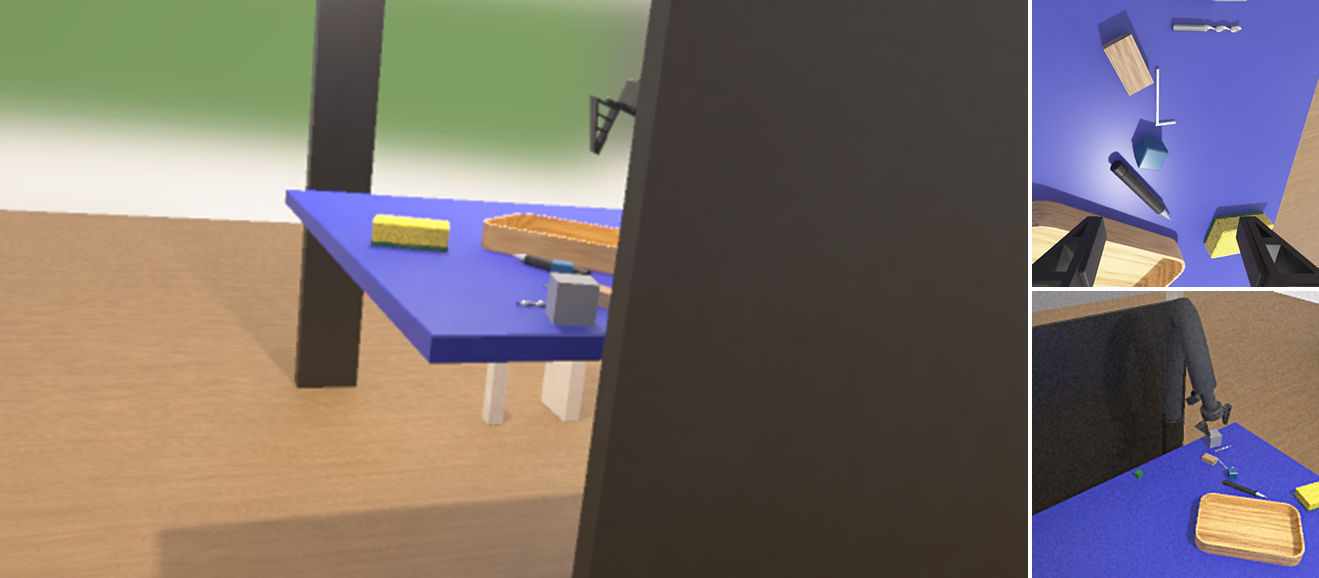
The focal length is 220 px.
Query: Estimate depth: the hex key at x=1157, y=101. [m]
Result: 0.242
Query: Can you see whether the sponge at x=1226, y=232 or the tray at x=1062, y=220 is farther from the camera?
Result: sponge
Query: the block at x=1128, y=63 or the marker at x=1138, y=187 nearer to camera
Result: block
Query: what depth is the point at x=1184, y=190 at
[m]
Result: 0.336
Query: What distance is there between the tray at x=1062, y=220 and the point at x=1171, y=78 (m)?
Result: 0.205
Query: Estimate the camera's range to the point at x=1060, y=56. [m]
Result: 0.191
